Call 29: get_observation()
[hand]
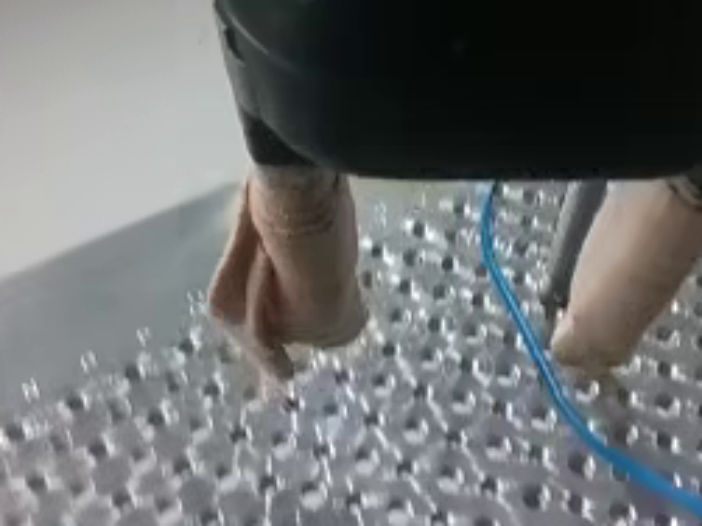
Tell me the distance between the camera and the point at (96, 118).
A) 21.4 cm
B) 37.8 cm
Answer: B) 37.8 cm
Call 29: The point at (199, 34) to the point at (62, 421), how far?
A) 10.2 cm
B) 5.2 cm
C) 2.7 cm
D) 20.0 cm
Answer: D) 20.0 cm
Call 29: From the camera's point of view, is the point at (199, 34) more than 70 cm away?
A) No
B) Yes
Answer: A) No
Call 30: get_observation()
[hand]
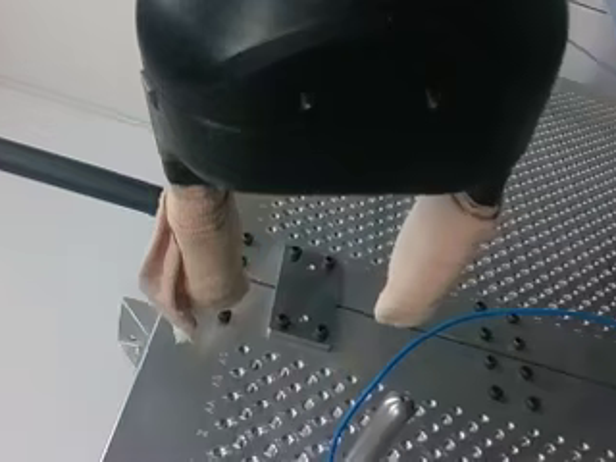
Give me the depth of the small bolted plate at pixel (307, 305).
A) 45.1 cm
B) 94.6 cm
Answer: A) 45.1 cm
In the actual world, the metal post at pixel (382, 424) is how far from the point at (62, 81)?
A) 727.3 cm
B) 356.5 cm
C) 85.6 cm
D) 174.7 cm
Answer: D) 174.7 cm
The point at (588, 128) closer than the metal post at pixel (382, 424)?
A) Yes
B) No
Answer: B) No
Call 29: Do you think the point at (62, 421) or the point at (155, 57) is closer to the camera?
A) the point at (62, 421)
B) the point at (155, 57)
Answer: A) the point at (62, 421)
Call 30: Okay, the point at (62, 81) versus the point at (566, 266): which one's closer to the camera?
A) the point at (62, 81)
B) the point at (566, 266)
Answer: B) the point at (566, 266)
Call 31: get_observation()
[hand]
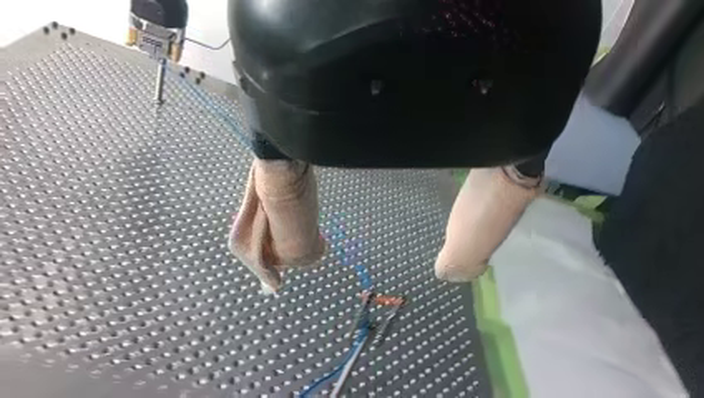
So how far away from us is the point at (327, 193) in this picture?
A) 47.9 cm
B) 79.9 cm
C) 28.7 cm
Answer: B) 79.9 cm
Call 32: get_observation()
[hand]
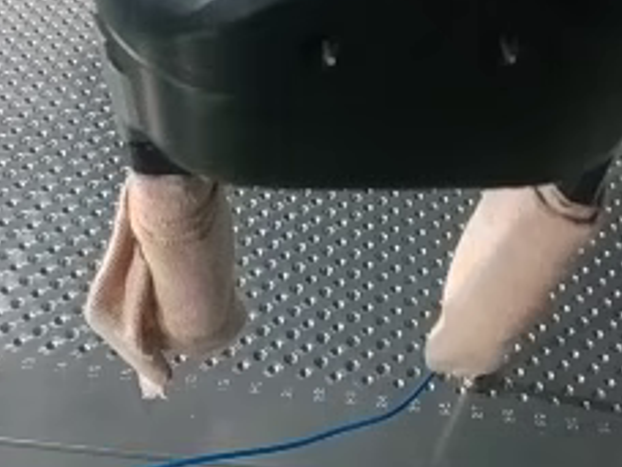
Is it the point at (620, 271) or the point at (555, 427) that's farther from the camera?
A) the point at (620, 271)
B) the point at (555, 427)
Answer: A) the point at (620, 271)
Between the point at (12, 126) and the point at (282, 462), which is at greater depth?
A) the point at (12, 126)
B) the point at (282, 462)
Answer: A) the point at (12, 126)
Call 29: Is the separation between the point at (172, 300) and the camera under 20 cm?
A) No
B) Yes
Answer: A) No
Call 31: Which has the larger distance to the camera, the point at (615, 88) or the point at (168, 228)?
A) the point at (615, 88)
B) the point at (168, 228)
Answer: A) the point at (615, 88)
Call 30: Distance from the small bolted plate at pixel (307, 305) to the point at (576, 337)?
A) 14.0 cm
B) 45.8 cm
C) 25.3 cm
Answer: C) 25.3 cm
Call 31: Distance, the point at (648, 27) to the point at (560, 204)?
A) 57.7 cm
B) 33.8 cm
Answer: A) 57.7 cm
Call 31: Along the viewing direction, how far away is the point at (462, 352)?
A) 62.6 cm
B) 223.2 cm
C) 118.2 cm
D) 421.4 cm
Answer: A) 62.6 cm
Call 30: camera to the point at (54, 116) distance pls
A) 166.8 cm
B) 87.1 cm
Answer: A) 166.8 cm
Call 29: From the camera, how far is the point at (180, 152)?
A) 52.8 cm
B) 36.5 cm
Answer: B) 36.5 cm
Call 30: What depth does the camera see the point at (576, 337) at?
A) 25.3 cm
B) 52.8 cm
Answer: B) 52.8 cm
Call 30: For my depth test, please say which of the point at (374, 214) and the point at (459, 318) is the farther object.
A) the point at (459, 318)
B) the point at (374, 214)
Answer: B) the point at (374, 214)
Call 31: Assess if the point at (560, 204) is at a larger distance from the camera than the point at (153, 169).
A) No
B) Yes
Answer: B) Yes
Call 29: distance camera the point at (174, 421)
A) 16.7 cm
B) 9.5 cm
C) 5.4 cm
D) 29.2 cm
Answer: D) 29.2 cm
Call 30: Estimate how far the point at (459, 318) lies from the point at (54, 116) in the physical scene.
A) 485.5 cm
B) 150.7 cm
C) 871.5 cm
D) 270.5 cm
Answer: B) 150.7 cm
